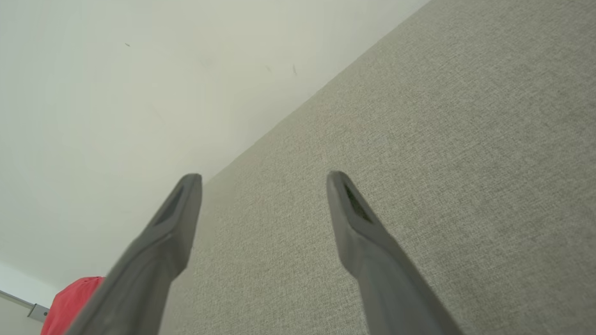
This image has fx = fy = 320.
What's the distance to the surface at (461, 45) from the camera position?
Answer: Around 26.8cm.
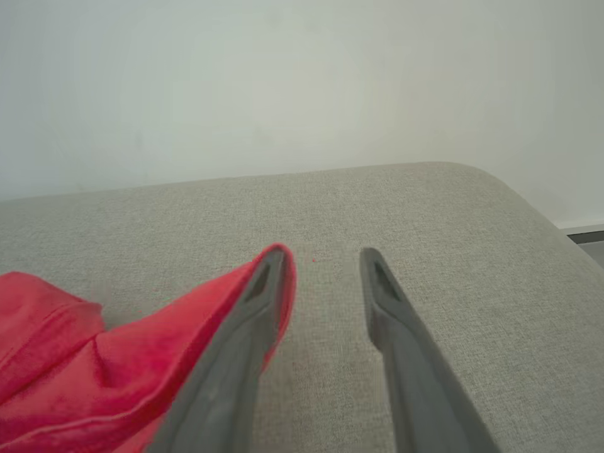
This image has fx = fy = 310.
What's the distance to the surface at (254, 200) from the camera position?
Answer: Around 34.1cm.
